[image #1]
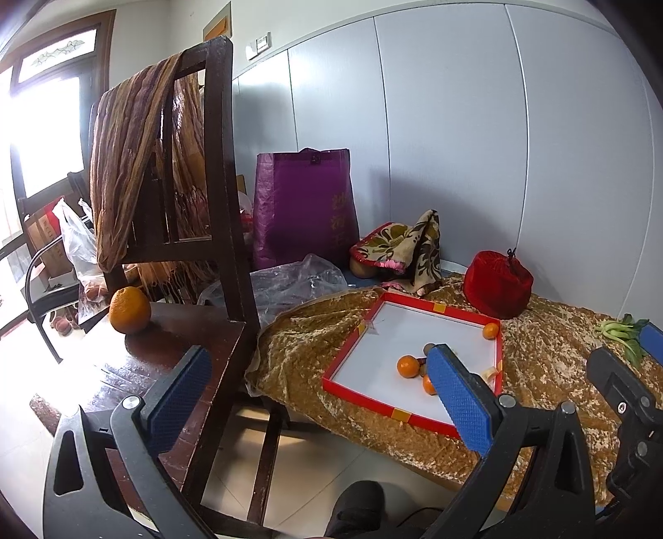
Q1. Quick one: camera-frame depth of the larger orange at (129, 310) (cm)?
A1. 34.5 cm

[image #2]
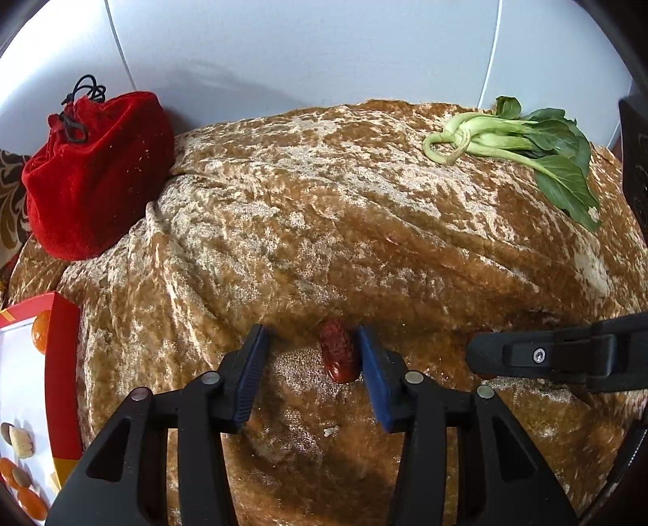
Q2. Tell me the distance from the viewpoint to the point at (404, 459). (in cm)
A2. 4.9 cm

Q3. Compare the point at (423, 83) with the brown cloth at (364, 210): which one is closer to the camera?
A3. the brown cloth at (364, 210)

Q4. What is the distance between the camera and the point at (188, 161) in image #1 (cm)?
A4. 40.4 cm

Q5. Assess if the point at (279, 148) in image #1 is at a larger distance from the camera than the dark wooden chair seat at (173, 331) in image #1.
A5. yes

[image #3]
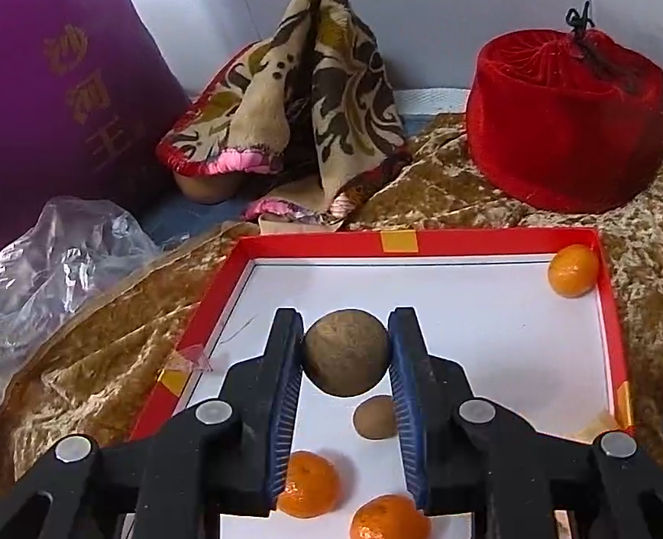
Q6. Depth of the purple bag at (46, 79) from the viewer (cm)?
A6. 31.6 cm

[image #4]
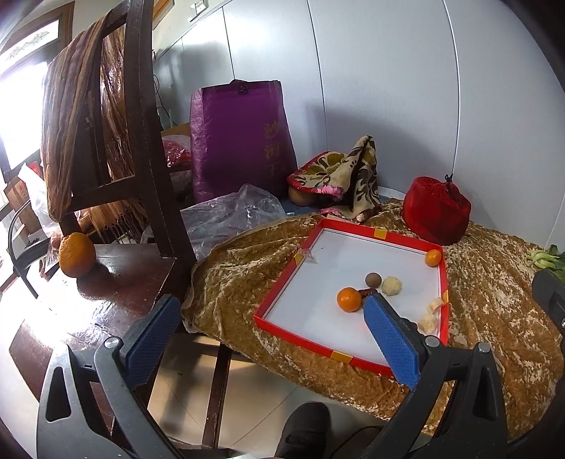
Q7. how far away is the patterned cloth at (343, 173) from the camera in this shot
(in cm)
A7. 41.3 cm

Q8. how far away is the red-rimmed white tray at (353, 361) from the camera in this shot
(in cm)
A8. 20.9 cm

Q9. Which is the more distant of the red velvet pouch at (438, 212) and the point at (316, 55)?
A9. the point at (316, 55)

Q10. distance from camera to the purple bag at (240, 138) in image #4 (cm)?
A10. 41.7 cm

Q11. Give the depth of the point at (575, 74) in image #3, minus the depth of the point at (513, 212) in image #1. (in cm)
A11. -18.9 cm

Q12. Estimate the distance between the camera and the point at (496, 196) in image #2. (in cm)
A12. 14.9 cm

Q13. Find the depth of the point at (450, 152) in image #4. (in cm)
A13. 37.5 cm

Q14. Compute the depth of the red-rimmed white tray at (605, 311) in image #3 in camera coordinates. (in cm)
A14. 24.3 cm

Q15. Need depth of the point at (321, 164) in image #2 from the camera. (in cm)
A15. 17.1 cm

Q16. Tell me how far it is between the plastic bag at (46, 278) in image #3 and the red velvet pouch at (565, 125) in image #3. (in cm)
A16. 42.6 cm

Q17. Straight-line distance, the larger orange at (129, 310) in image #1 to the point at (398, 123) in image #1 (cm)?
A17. 76.3 cm

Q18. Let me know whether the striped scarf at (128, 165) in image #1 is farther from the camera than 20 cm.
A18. yes

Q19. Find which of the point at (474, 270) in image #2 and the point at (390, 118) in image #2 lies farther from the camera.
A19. the point at (390, 118) in image #2

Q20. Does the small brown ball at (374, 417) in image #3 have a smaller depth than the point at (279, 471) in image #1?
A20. yes

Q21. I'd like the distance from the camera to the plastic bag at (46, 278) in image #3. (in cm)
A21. 35.6 cm

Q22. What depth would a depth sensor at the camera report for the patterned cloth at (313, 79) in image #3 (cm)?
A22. 35.3 cm

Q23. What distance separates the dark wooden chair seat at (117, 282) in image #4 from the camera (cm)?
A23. 27.9 cm

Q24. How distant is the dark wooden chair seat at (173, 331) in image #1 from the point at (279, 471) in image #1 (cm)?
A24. 47.3 cm

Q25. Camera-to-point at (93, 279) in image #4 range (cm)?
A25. 29.0 cm

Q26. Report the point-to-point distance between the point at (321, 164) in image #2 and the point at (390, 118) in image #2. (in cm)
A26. 10.4 cm

